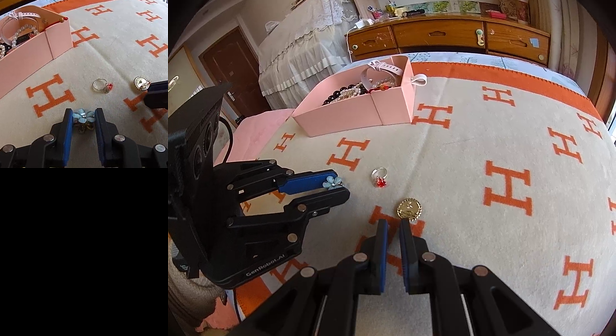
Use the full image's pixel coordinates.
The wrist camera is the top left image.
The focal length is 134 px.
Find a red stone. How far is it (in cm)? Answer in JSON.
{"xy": [102, 85], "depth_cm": 14.9}
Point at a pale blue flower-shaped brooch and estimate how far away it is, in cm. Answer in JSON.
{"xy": [84, 115], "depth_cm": 12.0}
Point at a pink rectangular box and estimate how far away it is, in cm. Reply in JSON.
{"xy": [13, 71], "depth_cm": 14.4}
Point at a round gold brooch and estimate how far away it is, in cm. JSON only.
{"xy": [141, 83], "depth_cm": 14.3}
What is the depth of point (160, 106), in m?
0.111
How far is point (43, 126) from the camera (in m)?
0.126
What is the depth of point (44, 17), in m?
0.195
